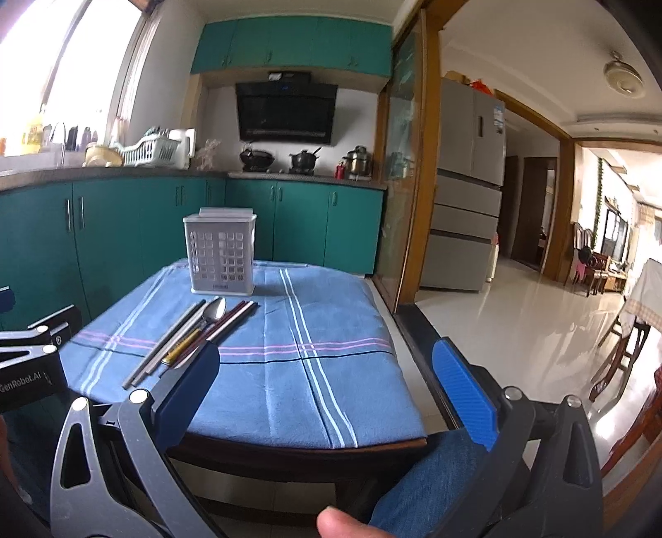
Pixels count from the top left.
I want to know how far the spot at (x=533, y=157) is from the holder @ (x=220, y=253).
5.450m

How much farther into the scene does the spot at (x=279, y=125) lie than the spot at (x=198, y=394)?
2.020m

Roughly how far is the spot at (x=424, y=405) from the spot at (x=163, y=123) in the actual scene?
2.528m

